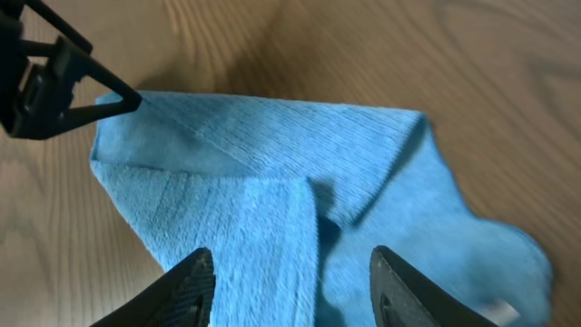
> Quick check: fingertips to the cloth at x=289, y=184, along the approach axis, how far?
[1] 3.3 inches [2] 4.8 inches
2
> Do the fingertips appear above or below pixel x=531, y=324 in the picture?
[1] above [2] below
1
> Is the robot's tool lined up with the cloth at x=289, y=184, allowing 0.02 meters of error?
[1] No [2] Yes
1
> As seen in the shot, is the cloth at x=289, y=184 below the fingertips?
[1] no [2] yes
1
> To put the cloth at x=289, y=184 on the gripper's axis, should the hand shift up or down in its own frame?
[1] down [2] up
1
